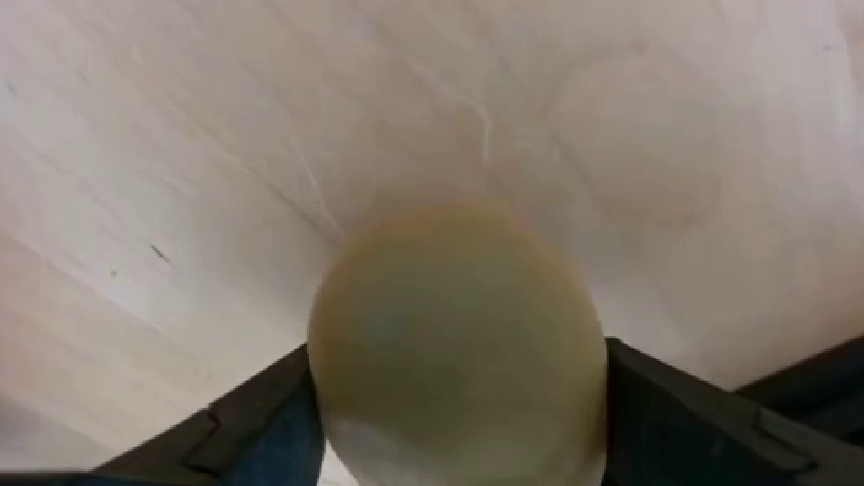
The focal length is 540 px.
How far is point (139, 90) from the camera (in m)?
0.089
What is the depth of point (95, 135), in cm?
9.3
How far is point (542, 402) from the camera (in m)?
0.084
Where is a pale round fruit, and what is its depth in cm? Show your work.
Position in the image: (459, 355)
Opposite edges: (324, 428), (605, 347)
Size in the image = √((605 − 324)² + (428 − 347)²) = 292 px
Actual size ≈ 4.9 cm
Distance = focal length × actual size / size in the image = 540 × 4.9 / 292 = 9.1 cm
